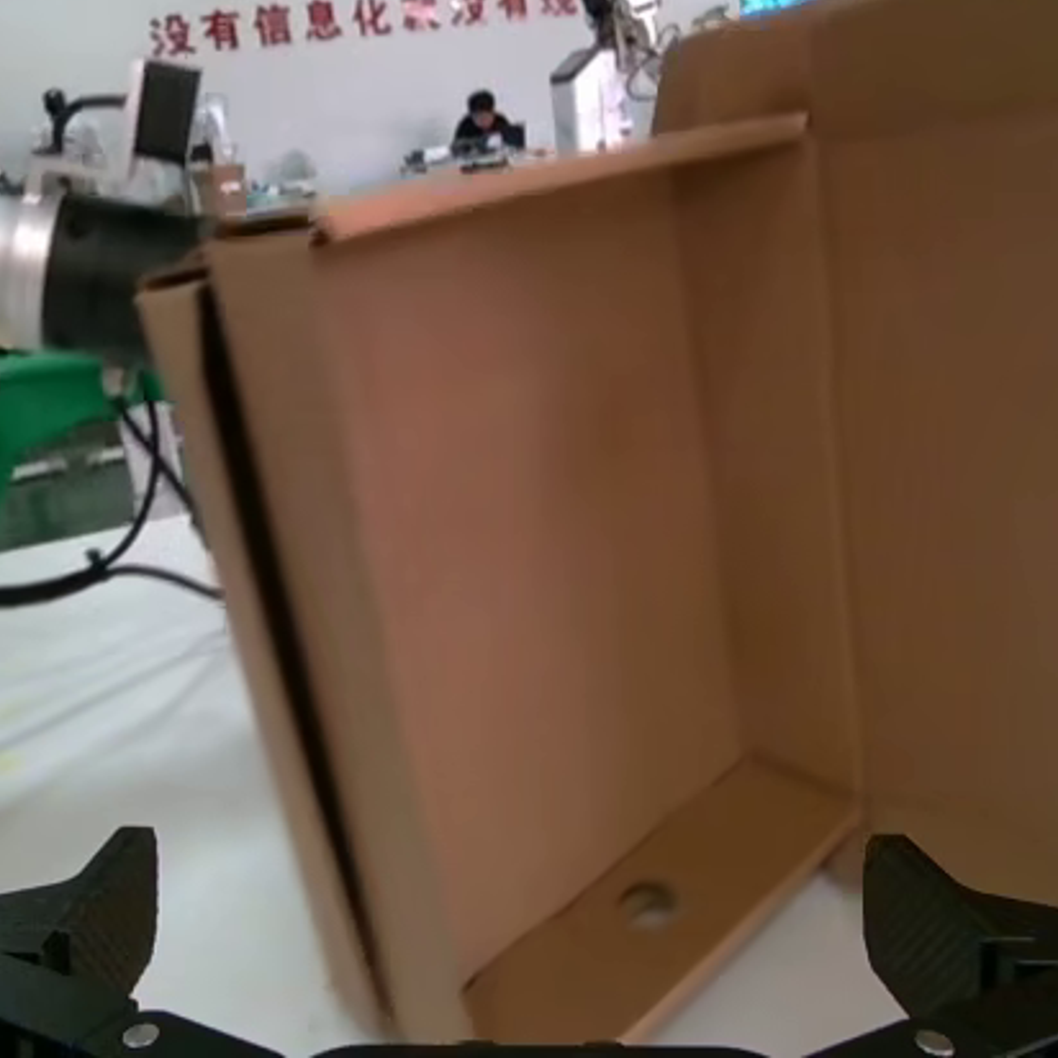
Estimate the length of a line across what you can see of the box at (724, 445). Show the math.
Actual size ≈ 28.7 cm
Edges: (716, 38), (735, 944)
Size in pixels = sqrt((735 - 716)^2 + (944 - 38)^2) = 906 px
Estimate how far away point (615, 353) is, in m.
0.327
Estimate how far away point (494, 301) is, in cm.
29.1
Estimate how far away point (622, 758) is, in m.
0.356
